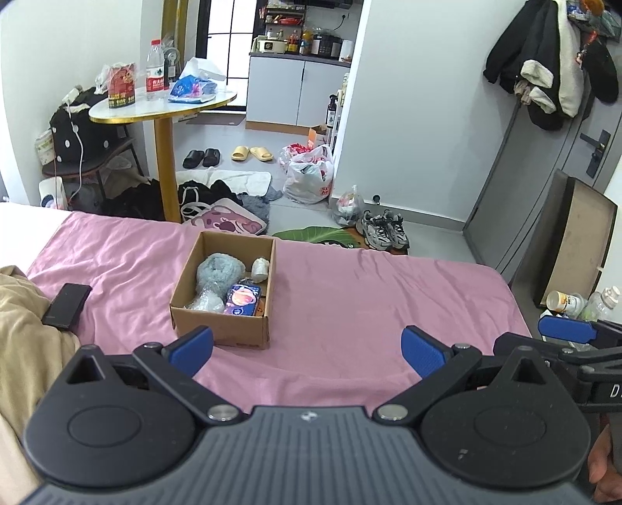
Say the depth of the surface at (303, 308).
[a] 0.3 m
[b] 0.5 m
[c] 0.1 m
b

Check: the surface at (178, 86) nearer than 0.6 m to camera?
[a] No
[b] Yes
a

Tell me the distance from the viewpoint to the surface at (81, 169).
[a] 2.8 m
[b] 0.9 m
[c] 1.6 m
b

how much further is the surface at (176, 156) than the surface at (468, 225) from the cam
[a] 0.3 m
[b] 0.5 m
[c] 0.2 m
a

